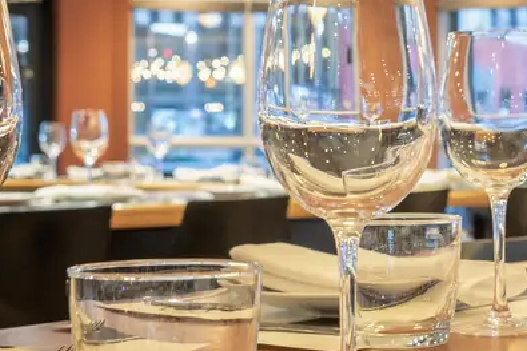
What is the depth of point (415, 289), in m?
1.063
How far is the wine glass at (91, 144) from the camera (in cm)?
511.3
